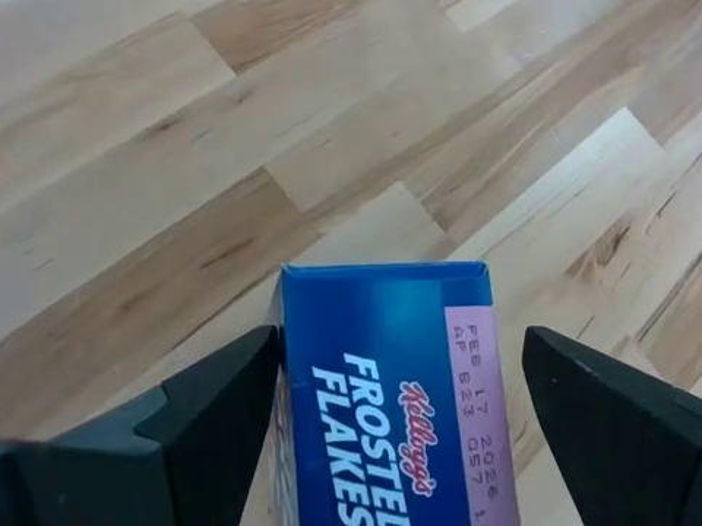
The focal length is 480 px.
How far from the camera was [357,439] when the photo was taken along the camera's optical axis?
8.4cm

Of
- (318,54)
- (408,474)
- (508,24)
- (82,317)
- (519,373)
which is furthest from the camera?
(508,24)

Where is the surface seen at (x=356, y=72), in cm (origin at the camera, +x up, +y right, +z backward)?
(9.8, 0.3, -24.4)

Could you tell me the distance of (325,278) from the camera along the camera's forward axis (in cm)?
9.3

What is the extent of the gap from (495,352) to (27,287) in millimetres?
189

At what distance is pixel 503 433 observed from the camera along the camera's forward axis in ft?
0.289

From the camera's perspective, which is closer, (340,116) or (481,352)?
(481,352)

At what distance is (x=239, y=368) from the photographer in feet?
0.268

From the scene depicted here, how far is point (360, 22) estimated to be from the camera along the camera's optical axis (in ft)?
0.827

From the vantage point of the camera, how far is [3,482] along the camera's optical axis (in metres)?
0.036

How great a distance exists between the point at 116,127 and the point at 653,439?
8.96 inches

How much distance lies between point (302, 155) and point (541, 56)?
156mm

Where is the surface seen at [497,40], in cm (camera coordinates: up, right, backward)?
(12.7, 8.4, -26.7)

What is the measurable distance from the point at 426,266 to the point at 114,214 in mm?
162

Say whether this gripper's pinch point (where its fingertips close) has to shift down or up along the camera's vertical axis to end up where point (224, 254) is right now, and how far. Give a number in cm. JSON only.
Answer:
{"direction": "up", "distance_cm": 2.3}

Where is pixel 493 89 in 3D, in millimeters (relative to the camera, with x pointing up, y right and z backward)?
(95, 78, -258)

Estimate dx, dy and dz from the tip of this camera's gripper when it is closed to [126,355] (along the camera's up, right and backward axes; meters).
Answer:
(-0.018, -0.104, -0.085)

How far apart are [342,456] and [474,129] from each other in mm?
208

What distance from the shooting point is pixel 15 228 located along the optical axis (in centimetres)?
19.7

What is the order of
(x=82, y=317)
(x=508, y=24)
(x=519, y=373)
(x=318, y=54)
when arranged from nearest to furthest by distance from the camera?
(x=82, y=317)
(x=519, y=373)
(x=318, y=54)
(x=508, y=24)

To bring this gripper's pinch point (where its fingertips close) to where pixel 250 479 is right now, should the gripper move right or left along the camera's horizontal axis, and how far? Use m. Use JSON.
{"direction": "left", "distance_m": 0.032}

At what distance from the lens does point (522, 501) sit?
208 millimetres

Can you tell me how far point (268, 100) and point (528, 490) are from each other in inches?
8.65

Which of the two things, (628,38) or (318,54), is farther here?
(628,38)

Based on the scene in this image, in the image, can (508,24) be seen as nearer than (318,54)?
No

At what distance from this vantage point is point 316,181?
0.226m

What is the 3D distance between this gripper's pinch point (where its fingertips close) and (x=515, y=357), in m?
0.135
